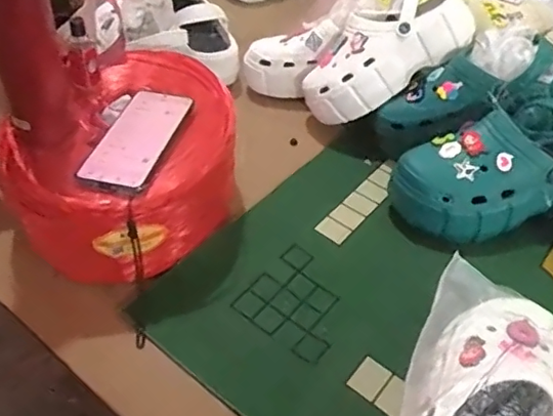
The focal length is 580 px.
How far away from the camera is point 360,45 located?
80.0cm

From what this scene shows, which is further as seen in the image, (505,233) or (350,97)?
(350,97)

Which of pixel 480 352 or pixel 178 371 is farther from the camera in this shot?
pixel 178 371

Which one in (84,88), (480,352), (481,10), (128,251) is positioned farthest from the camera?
(481,10)

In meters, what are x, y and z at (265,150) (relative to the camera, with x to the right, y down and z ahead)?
(-0.016, -0.084, 0.833)

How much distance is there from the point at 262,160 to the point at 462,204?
282mm

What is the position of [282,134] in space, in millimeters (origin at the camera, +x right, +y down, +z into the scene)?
(8, -109, 857)

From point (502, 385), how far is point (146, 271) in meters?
0.38

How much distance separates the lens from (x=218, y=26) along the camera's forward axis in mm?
889

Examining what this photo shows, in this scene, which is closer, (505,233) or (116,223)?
(116,223)

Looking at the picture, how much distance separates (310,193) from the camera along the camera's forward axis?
779 mm

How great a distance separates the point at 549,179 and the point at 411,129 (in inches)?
7.42

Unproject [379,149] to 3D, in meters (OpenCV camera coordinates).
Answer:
(0.147, -0.084, 0.824)

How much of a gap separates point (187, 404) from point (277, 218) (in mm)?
257

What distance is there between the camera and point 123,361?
1.950 feet

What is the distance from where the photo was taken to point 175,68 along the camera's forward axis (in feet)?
2.47

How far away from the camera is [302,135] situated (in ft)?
2.84

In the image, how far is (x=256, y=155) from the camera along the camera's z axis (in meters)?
0.83

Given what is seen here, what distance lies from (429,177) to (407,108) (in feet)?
0.47

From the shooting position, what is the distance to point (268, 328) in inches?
24.68

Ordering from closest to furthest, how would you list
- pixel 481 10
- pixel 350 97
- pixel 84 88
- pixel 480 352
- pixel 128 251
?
pixel 480 352 → pixel 128 251 → pixel 84 88 → pixel 350 97 → pixel 481 10

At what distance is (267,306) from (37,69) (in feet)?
1.23

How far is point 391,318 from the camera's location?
2.042 feet
